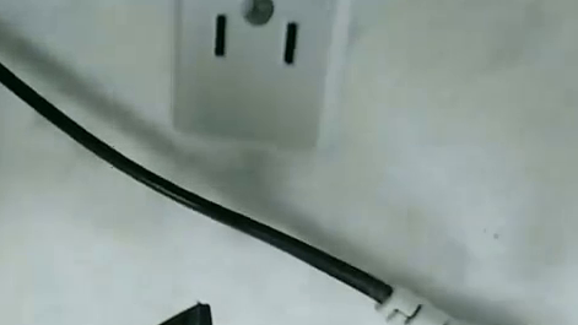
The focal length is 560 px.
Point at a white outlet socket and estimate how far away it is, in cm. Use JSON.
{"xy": [255, 43], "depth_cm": 11.6}
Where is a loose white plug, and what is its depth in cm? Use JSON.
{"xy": [425, 320], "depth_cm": 14.2}
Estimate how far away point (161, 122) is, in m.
0.13
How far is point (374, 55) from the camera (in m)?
0.11
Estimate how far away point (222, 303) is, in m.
0.15
